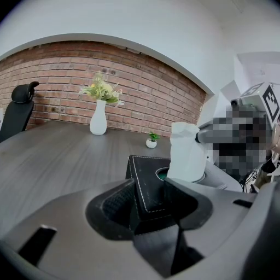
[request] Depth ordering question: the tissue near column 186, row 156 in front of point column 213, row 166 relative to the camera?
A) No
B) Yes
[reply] B) Yes
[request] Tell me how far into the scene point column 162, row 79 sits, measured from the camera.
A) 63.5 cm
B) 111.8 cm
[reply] A) 63.5 cm
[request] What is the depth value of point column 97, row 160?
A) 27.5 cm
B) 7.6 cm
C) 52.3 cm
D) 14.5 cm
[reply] A) 27.5 cm
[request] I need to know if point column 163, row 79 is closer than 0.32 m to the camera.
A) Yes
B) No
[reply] B) No
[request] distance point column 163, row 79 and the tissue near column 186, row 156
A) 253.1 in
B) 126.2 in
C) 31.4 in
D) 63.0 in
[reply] C) 31.4 in
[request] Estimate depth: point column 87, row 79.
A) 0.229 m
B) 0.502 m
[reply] B) 0.502 m
